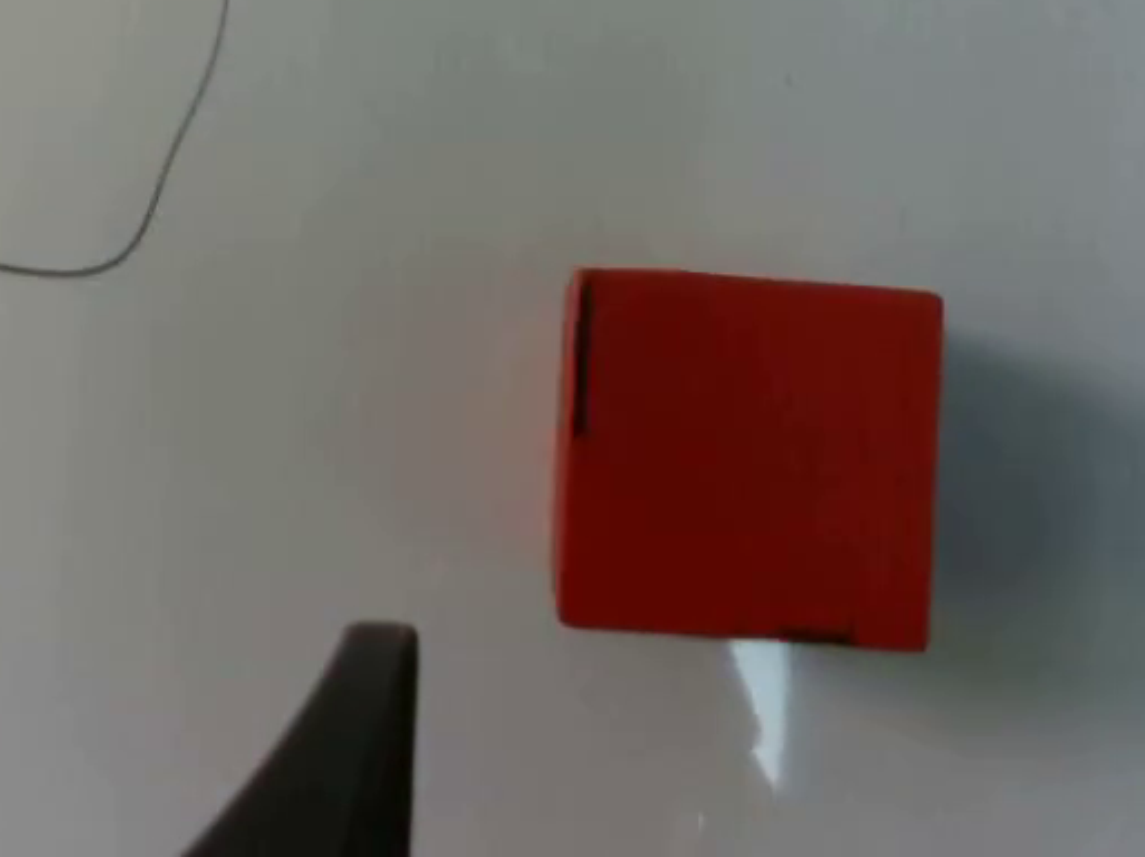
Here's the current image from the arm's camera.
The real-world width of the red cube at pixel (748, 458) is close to 5.1 centimeters.
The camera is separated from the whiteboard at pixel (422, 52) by 24.7 centimeters.
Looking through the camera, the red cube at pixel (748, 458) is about 18.7 centimeters away.
